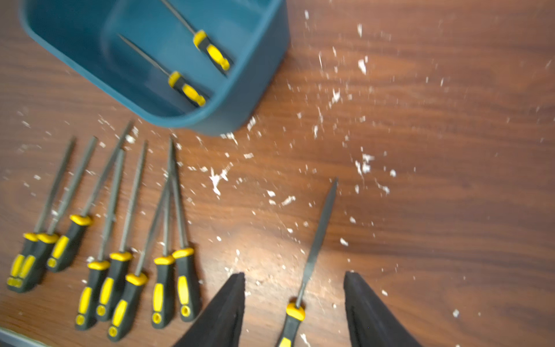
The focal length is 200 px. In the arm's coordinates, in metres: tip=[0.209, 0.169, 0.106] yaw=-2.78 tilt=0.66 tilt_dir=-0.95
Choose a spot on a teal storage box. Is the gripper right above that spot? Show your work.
Teal storage box: at (76, 28)
Going straight down, the gripper lands at: (306, 250)
Error right in the picture ≈ -0.255 m
Error up in the picture ≈ 0.221 m
Picture right, in the arm's axes = (cos(yaw), sin(yaw)) = (cos(-2.78), sin(-2.78)) = (-0.935, -0.354)
Picture up, in the arm's axes = (-sin(yaw), cos(yaw)) = (0.354, -0.935)
Move = error right × picture right + error up × picture up = -0.255 × (-0.935, -0.354) + 0.221 × (0.354, -0.935) = (0.317, -0.116) m
Target = tip + move = (0.209, 0.169) + (0.317, -0.116) = (0.526, 0.053) m
Length of the move = √(0.317² + (-0.116)²) = 0.338 m
Lined up (within 0.02 m)? 0.338 ≥ 0.02, so no
